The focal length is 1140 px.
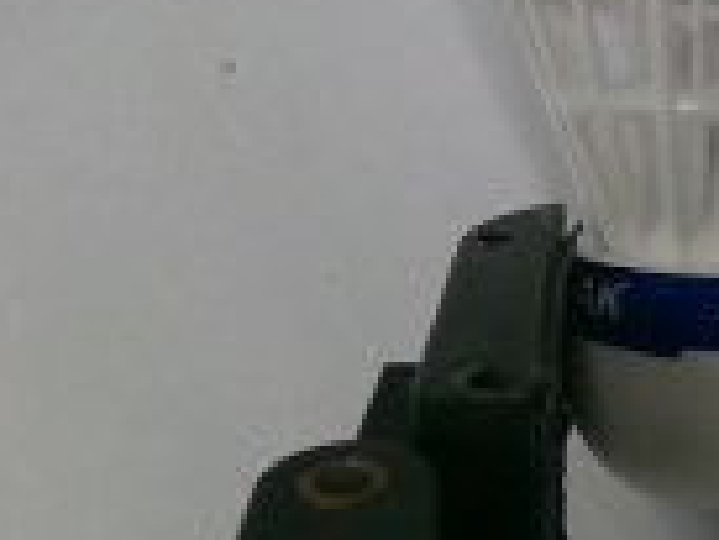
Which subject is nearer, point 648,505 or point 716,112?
point 716,112

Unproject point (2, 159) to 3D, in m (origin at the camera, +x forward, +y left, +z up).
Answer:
(0.158, 0.045, 0.014)

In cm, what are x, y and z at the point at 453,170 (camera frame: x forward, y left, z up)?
(13.0, -1.1, 1.1)

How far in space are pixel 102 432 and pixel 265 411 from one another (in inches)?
0.86

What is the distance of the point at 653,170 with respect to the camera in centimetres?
8.2

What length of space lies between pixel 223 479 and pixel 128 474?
0.013m

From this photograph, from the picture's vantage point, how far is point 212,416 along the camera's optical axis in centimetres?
13.8

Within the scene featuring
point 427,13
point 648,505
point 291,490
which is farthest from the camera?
point 427,13

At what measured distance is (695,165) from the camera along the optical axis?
81 mm

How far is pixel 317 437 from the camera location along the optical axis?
132 mm

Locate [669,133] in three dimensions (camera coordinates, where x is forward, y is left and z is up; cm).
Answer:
(8.0, -2.3, 1.0)

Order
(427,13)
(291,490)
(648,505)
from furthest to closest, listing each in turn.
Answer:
(427,13)
(648,505)
(291,490)

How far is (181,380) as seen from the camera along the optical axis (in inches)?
5.54

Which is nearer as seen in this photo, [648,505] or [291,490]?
[291,490]

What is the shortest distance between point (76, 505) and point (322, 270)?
41mm

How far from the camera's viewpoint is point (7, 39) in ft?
0.529

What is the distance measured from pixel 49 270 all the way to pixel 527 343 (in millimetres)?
90

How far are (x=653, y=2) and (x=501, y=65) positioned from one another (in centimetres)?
5.2

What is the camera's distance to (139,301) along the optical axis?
0.145 metres

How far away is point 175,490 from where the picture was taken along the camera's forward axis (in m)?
0.139

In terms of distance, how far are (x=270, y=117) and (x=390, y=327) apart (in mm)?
31

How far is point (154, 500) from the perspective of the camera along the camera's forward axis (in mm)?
140
